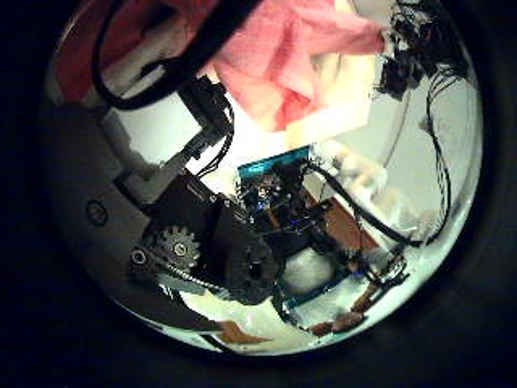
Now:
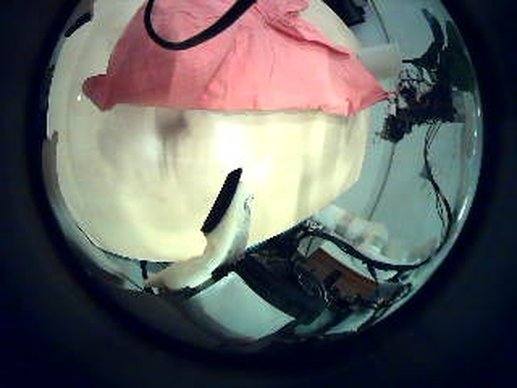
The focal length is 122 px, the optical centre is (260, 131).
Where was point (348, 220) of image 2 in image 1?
[344, 155]
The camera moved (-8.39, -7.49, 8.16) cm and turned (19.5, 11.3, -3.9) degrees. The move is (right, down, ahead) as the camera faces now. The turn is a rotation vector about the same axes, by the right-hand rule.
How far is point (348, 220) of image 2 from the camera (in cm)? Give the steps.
In image 1: (344, 155)
Lens distortion: too large to triangulate
Depth by eye ≈ 30.3 cm
